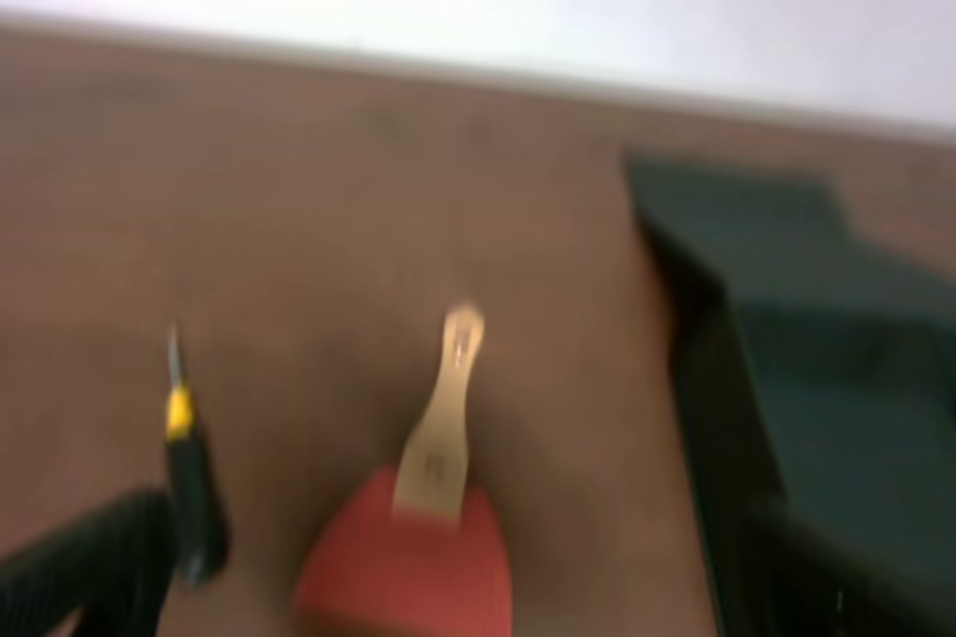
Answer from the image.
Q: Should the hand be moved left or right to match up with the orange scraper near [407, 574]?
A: left
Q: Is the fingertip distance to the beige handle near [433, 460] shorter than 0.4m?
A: Yep.
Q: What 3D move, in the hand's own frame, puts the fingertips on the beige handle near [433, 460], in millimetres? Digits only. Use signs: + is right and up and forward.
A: [-13, -124, 164]
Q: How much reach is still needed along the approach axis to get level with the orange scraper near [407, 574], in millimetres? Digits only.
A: 114
